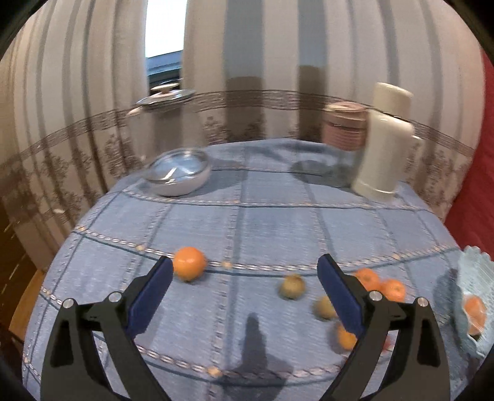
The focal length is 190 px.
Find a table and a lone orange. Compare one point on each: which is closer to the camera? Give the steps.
Table: at (247, 222), depth ~ 28.7 cm
Lone orange: at (189, 263), depth ~ 19.8 cm
Comparison: 19.8 < 28.7
Closer: lone orange
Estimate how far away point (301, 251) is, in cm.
23.9
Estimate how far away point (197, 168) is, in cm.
37.4
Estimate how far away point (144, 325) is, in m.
0.062
